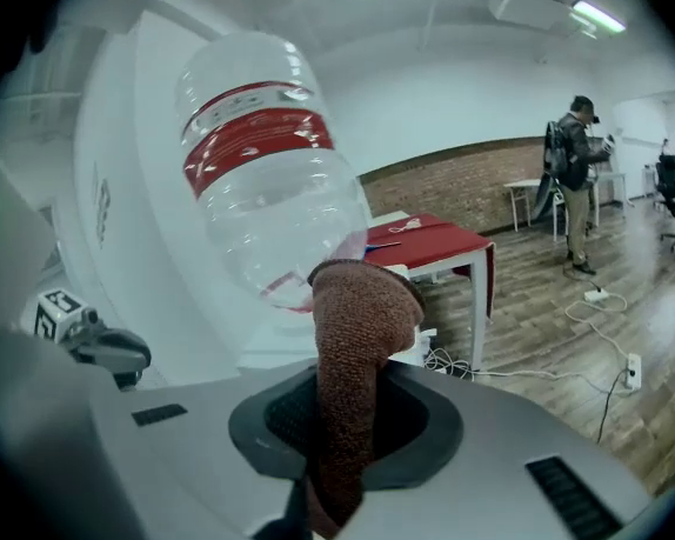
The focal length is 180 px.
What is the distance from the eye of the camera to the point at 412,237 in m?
0.895

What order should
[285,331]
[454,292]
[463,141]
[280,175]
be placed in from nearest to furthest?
[280,175]
[285,331]
[454,292]
[463,141]

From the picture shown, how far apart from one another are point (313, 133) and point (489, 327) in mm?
1475

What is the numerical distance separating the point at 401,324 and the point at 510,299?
1.722 meters

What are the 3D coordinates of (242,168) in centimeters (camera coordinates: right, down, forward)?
(-9.8, -10.3, 15.7)

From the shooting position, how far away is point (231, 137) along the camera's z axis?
0.477ft

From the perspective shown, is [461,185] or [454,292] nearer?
[454,292]

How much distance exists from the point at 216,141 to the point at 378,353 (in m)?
0.239

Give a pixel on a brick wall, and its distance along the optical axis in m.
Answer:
(465, 184), 2.056 m

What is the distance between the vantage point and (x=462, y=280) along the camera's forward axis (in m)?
1.528

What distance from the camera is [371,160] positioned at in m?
2.193

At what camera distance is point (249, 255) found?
185 millimetres

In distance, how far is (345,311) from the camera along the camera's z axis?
0.081 meters

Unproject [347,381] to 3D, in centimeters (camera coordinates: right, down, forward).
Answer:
(0.4, 4.9, 7.0)

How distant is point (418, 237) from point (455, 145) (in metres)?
2.146

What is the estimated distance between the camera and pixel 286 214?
0.595 feet

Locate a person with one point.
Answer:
(577, 179)

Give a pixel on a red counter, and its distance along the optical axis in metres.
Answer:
(429, 239), 0.763 metres

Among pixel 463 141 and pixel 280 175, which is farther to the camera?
pixel 463 141

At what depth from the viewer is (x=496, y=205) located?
78.53 inches
